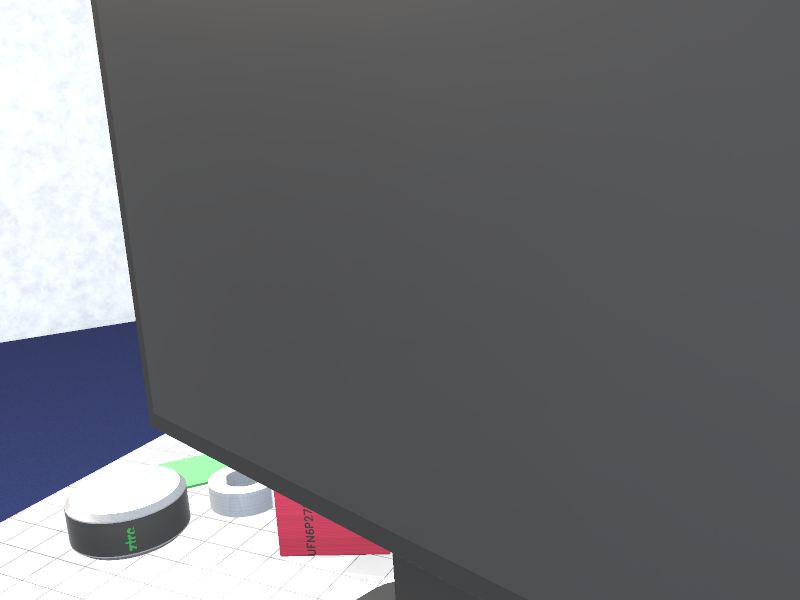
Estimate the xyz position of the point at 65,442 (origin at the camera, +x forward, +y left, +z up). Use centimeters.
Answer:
(248.6, 104.6, -44.6)

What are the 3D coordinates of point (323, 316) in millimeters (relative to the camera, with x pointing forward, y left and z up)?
(356, 34, -7)

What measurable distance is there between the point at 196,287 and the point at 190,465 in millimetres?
303

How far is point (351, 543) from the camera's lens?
1.758 feet

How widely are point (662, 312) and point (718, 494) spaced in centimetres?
5.5

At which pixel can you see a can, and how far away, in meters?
(127, 512), 0.544 meters

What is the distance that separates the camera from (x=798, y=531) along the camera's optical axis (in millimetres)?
216

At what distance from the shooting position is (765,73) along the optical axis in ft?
0.651

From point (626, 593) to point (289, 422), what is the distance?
7.42 inches

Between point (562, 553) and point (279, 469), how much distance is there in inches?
6.99

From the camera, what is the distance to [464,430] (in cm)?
30.4

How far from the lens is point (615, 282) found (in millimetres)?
242

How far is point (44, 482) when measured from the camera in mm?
2212

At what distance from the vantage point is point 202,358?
449 mm

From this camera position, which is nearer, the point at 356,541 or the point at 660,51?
the point at 660,51

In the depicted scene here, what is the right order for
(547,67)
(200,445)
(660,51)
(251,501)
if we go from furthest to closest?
(251,501), (200,445), (547,67), (660,51)

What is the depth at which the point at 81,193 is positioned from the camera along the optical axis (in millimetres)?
3760

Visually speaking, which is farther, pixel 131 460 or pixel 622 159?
pixel 131 460
